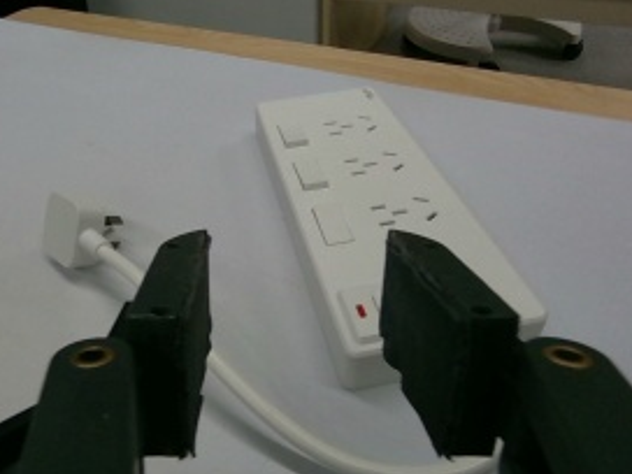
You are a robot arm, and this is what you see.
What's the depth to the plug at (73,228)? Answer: Estimated at 24.5 cm.
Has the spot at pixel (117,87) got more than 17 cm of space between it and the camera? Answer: yes
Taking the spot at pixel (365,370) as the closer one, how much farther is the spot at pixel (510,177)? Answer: Around 11.8 cm deeper.
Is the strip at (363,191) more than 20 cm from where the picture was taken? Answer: yes
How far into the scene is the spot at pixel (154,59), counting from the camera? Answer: 46.6 cm, roughly.
